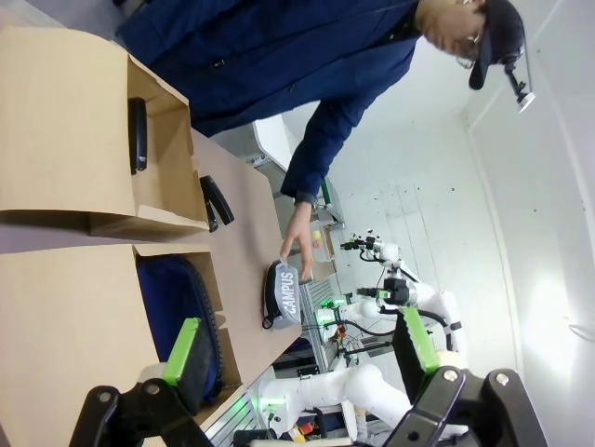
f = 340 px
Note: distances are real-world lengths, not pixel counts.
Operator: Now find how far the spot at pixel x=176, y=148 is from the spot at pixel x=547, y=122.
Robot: roughly 277.2 centimetres
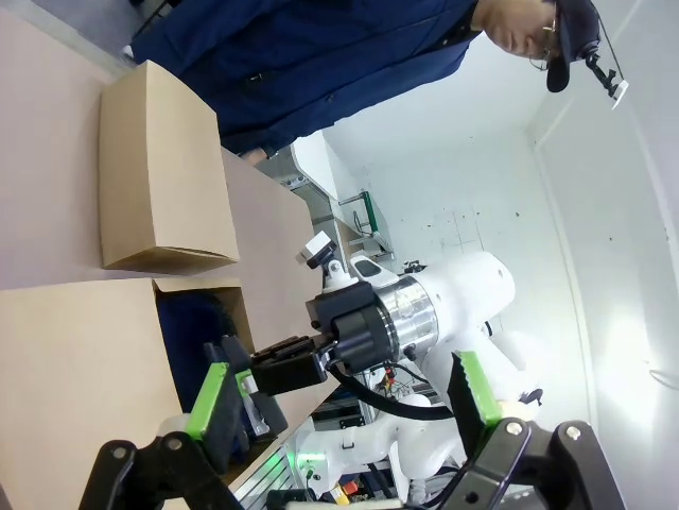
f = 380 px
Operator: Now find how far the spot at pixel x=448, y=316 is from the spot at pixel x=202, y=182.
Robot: roughly 34.2 centimetres
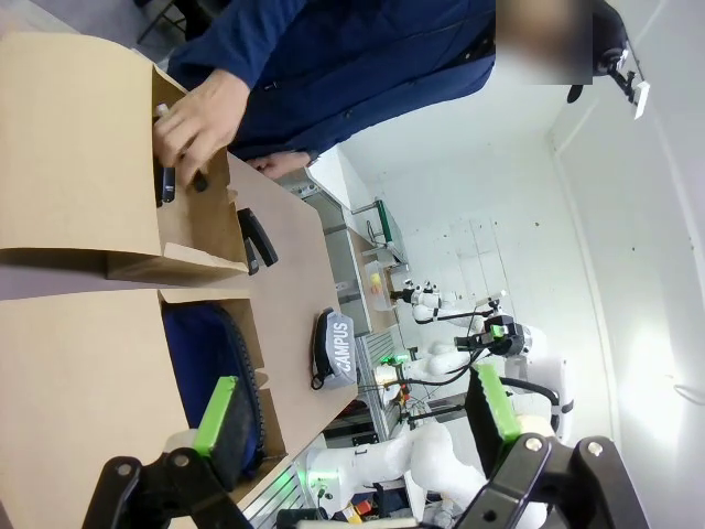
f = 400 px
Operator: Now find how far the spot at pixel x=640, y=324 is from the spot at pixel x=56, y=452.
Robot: roughly 338.8 centimetres
